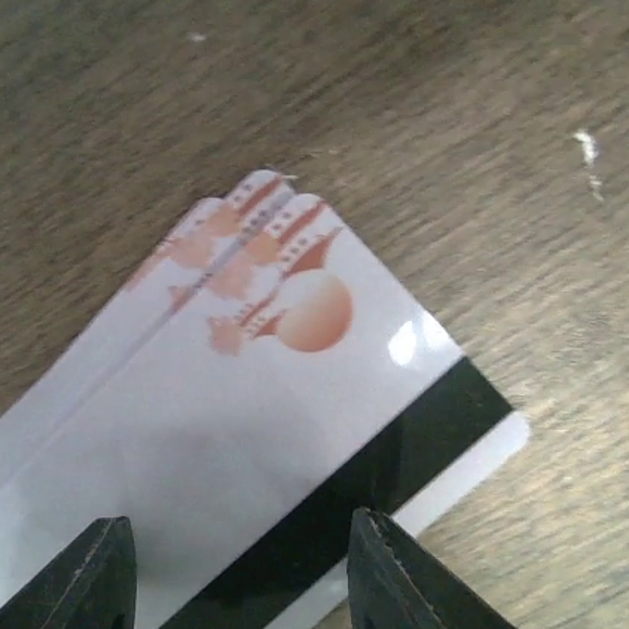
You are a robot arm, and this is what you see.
* **gripper lateral delta to the white card at (214,228):** 5 mm to the left.
* **the white card at (214,228) forward distance from tips along the gripper's pointing direction:** 20 mm.
* **EE vertical move in image to aim at the white card at (214,228):** Up.
